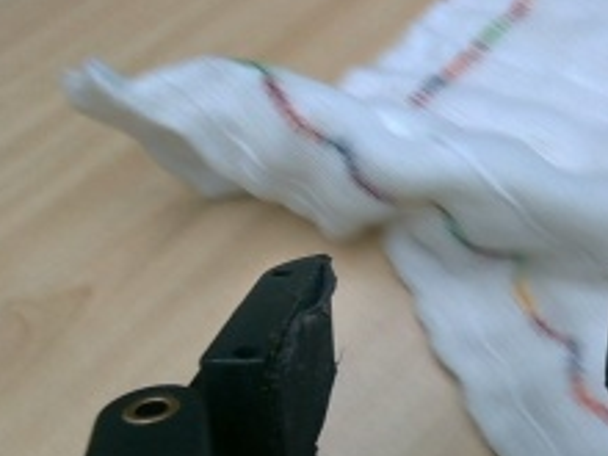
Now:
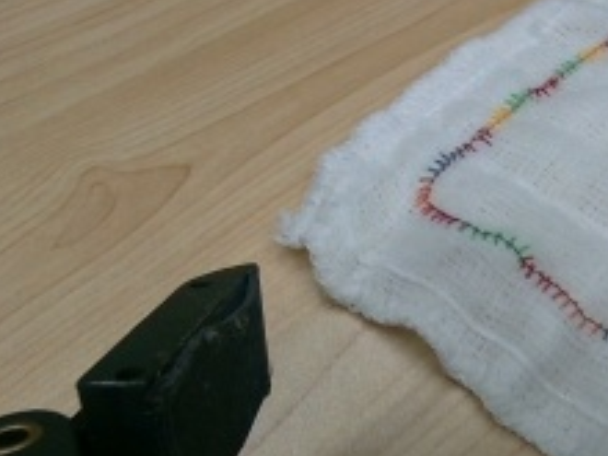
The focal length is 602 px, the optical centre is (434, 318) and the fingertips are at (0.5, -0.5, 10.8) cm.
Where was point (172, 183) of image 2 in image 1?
[76, 306]
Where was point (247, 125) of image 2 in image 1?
[136, 242]
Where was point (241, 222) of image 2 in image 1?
[134, 334]
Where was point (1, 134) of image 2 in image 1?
out of view
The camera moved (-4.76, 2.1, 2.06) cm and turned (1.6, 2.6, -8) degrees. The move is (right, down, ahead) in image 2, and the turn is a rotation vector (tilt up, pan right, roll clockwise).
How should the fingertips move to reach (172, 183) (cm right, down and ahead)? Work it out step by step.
Match in image 1: (76, 306)
Lens distortion: small
Without the rotation = (76, 306) rotated by (-1.6, -2.6, 8) degrees = (43, 270)
Shift in x = 43 - 172 = -129 px
Pixels from centre = 43 - 434 = -391 px
Depth = (focal length * move right - pixels from centre * move ahead) / shift = (602 * (-4.76) - (-391) * 2.06) / (-129) = (-2865.52 - (-805.46)) / (-129) = -2060.06 / (-129) = 16.0 cm
Right of the camera = (x - centre x) * depth / focal length = (172 - 434) * 16.0 / 602 = -7.0 cm
Down from the camera = (y - centre y) * depth / focal length = (183 - 318) * 16.0 / 602 = -3.6 cm
Offset = (right, down, depth) - fingertips = (-7.0, -3.6, 16.0) - (0.5, -0.5, 10.8) = (-7.5, -3.1, 5.2) cm
Between the fingers? no
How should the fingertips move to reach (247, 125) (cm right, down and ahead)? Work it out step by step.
Match in image 1: (136, 242)
Lens distortion: small
Without the rotation = (136, 242) rotated by (-1.6, -2.6, 8) degrees = (115, 214)
Shift in x = 115 - 247 = -132 px
Pixels from centre = 115 - 434 = -319 px
Depth = (focal length * move right - pixels from centre * move ahead) / shift = (602 * (-4.76) - (-319) * 2.06) / (-132) = (-2865.52 - (-657.14)) / (-132) = -2208.38 / (-132) = 16.7 cm
Right of the camera = (x - centre x) * depth / focal length = (247 - 434) * 16.7 / 602 = -5.2 cm
Down from the camera = (y - centre y) * depth / focal length = (125 - 318) * 16.7 / 602 = -5.4 cm
Offset = (right, down, depth) - fingertips = (-5.2, -5.4, 16.7) - (0.5, -0.5, 10.8) = (-5.7, -4.9, 5.9) cm
Between the fingers? no
